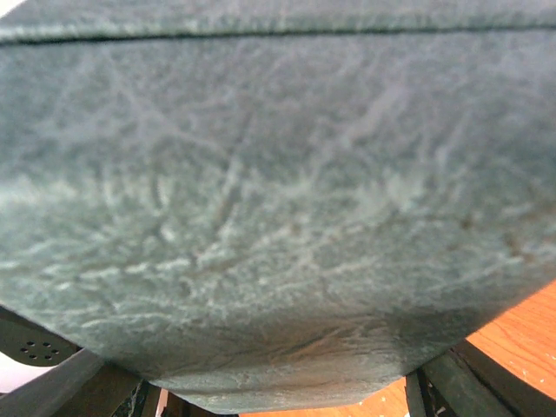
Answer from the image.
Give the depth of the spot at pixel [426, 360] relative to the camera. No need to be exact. Roughly 8 cm from the viewpoint.
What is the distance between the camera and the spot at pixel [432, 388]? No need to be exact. Estimated at 8 cm.
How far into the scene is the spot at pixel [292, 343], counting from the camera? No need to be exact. I'd estimate 6 cm.
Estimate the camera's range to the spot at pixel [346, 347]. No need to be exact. 7 cm.
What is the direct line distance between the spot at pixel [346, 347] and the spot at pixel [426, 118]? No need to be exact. Best guess: 5 cm.
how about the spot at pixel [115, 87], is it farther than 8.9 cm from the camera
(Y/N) N
